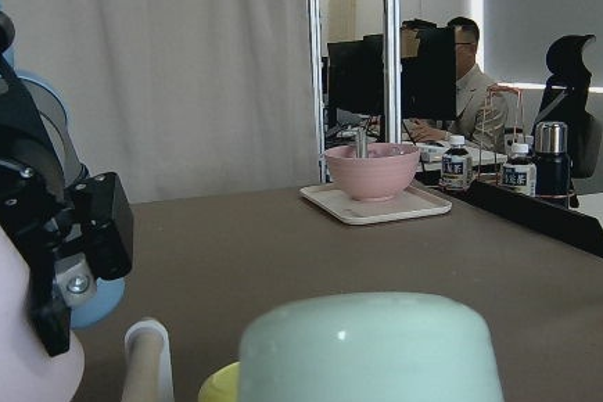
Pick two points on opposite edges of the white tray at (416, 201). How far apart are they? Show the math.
Physical size: about 26.2 cm
Opposite edges: (313, 203), (450, 205)
Apparent size = sqrt((450 - 313)^2 + (205 - 203)^2) = 137 px
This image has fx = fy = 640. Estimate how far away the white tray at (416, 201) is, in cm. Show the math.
Depth = focal length * physical size / apparent size = 640 * 26.2 / 137 = 122.4 cm
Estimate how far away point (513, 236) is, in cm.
101.5
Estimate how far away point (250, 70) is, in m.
1.965
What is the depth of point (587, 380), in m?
0.577
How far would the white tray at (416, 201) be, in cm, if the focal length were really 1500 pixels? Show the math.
Depth = focal length * physical size / apparent size = 1500 * 26.2 / 137 = 286.9 cm
